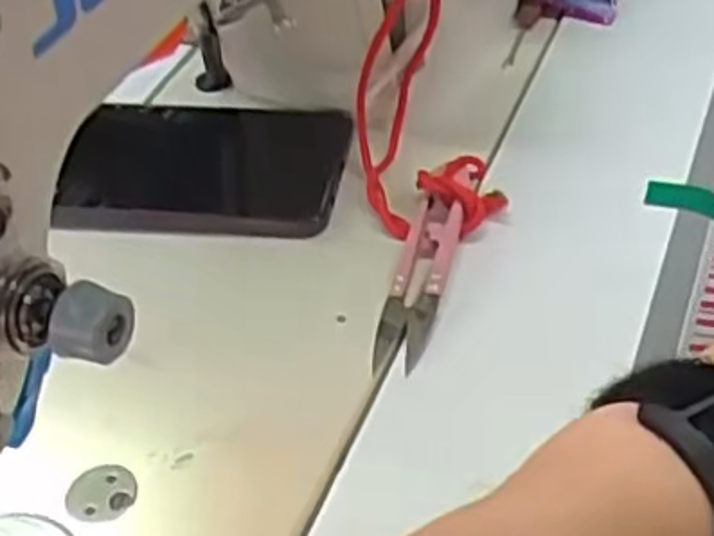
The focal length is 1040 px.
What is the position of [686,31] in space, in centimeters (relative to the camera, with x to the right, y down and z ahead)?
(17.4, -12.5, 54.3)

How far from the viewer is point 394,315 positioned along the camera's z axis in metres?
0.40

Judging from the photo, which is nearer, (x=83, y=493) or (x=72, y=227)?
(x=83, y=493)

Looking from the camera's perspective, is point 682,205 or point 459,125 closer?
point 682,205

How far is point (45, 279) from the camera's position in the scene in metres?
0.26

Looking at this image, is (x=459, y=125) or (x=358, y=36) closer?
(x=358, y=36)

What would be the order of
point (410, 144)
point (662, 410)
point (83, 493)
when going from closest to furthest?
point (662, 410), point (83, 493), point (410, 144)

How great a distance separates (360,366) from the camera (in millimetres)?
397

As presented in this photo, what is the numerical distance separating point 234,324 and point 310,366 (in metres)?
0.04

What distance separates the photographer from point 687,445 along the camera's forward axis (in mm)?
219

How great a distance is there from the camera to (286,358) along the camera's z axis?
0.41 m

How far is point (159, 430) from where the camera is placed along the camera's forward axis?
1.259ft

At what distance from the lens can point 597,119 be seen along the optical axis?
535 mm

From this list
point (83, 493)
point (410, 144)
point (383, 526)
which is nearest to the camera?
point (83, 493)

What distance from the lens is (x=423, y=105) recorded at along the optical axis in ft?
1.59

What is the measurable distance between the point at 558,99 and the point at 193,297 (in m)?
0.22

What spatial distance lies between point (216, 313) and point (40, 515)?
4.01 inches

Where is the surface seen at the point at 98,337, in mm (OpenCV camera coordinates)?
(-61, 16, 251)

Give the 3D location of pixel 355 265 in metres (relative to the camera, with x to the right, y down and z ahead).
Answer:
(-0.001, -0.001, 0.432)

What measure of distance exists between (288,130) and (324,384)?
0.15 metres

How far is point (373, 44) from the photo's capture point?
0.45m

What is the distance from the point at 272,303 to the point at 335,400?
0.06m

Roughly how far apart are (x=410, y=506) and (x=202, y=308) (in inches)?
4.61
